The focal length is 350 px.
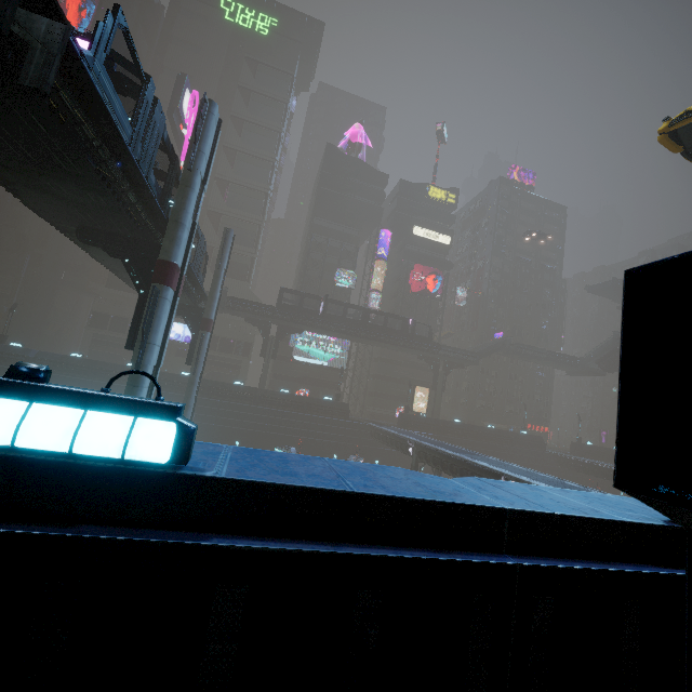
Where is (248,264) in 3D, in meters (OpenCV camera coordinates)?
(-16.72, -13.95, 59.12)

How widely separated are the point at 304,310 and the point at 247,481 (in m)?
43.7

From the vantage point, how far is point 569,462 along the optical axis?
5053cm

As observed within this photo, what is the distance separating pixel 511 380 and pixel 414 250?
29785 millimetres

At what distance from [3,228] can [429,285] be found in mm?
62747

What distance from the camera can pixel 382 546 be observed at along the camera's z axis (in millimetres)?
2535

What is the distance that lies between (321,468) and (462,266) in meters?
77.7

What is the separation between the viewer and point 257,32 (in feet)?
207

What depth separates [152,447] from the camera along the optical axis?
2184 millimetres

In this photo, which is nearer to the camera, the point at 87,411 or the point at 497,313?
the point at 87,411

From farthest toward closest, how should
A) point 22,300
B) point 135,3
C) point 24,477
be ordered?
point 135,3 → point 22,300 → point 24,477

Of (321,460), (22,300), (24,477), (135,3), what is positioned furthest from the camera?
(135,3)

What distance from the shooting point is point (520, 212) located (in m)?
70.5

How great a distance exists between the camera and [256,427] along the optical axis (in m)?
41.8

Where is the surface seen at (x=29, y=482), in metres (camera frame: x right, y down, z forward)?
(-1.87, 0.81, 2.04)

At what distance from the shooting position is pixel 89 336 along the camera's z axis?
5131 cm

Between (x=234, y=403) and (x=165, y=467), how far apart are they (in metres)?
41.4

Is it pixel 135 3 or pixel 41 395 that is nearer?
pixel 41 395

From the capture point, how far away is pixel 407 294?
62.2 meters

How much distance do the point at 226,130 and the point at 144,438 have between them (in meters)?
71.6

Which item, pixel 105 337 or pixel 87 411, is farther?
pixel 105 337

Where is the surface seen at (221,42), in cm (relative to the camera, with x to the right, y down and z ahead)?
(-2206, -5358, 6112)

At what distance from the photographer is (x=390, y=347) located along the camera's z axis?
51375mm
